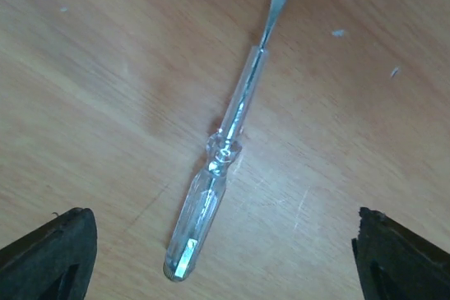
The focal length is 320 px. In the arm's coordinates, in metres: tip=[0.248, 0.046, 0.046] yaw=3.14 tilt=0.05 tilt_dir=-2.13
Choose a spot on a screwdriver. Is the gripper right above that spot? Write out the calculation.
Screwdriver: pixel (204, 197)
Going straight down, the gripper lands at: (223, 163)
Offset right in the picture ≈ -0.008 m
Offset up in the picture ≈ -0.018 m
Picture right, in the arm's axes = (cos(yaw), sin(yaw)) = (cos(3.14), sin(3.14)) = (-1.000, 0.002)
Picture up, in the arm's axes = (-sin(yaw), cos(yaw)) = (-0.002, -1.000)
Move = offset right * picture right + offset up * picture up = -0.008 * (-1.000, 0.002) + (-0.018) * (-0.002, -1.000) = (0.008, 0.018) m
New position = tip + move = (0.248, 0.046) + (0.008, 0.018) = (0.256, 0.064) m
Length of the move = sqrt(0.008^2 + 0.018^2) = 0.01970 m
Lined up (within 0.02 m)? 0.01970 < 0.02, so yes
